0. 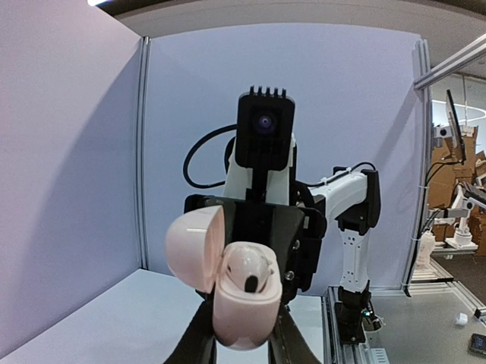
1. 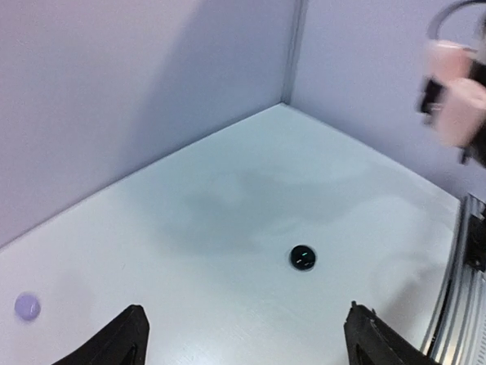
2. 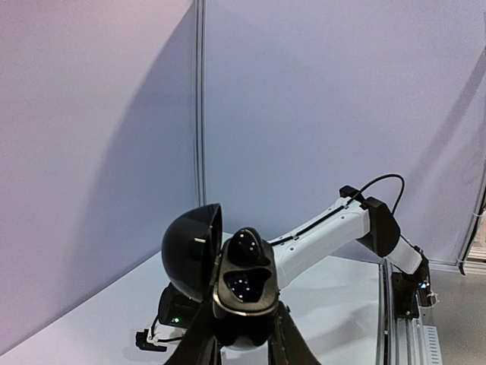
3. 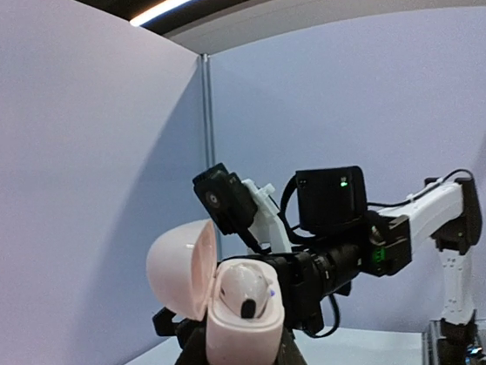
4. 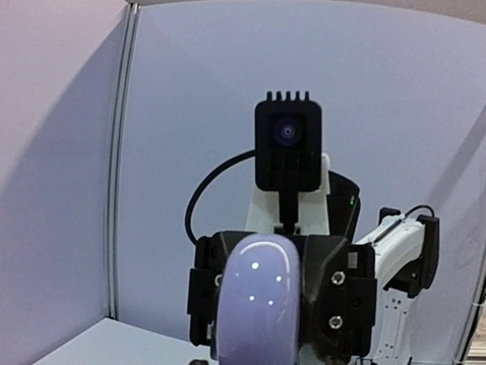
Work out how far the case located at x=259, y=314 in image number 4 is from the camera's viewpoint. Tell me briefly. 77 mm.
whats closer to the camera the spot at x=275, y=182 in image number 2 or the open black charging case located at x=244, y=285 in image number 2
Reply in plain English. The open black charging case located at x=244, y=285 in image number 2, I think.
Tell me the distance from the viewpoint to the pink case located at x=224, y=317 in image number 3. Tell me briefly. Roughly 67 mm.
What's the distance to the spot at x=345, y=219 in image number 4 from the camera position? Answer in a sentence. That's 254 mm.
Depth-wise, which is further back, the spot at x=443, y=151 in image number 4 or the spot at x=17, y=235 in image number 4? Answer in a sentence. The spot at x=443, y=151 in image number 4 is deeper.
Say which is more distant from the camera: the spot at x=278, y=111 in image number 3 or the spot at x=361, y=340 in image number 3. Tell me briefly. Looks like the spot at x=278, y=111 in image number 3.
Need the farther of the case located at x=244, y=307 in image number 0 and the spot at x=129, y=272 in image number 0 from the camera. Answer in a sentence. The spot at x=129, y=272 in image number 0 is further away.
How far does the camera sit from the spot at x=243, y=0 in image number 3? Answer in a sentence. I'd estimate 2469 mm.
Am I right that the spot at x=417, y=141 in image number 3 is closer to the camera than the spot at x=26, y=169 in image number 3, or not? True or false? False
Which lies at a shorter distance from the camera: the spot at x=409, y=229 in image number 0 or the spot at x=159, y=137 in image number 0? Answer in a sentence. That would be the spot at x=409, y=229 in image number 0.
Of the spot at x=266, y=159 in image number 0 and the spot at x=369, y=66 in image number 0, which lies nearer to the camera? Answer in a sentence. It's the spot at x=266, y=159 in image number 0.
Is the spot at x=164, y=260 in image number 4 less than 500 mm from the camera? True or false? False
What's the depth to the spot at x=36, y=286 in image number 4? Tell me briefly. About 681 mm.
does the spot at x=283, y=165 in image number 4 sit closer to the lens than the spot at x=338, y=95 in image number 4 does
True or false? True
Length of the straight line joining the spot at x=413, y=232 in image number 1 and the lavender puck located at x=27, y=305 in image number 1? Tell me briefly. 795 mm or so.
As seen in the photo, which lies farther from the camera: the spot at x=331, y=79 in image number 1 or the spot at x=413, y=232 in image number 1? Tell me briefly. Looks like the spot at x=331, y=79 in image number 1.
